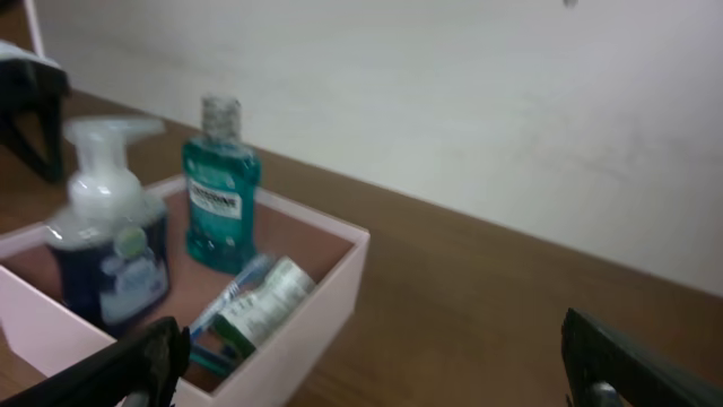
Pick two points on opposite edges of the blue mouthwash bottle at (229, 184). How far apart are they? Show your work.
Real size: about 6.6 cm
Edges: (188, 184), (257, 184)
Size in the image = 257 - 188 = 69 px
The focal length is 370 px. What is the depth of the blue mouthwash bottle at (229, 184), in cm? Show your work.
Distance from the camera = focal length * real size / size in the image = 370 * 6.6 / 69 = 35.4 cm
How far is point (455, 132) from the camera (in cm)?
58.4
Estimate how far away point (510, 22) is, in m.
0.504
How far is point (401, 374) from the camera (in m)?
0.309
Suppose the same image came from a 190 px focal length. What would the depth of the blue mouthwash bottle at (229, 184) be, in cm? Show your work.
Distance from the camera = focal length * real size / size in the image = 190 * 6.6 / 69 = 18.2 cm
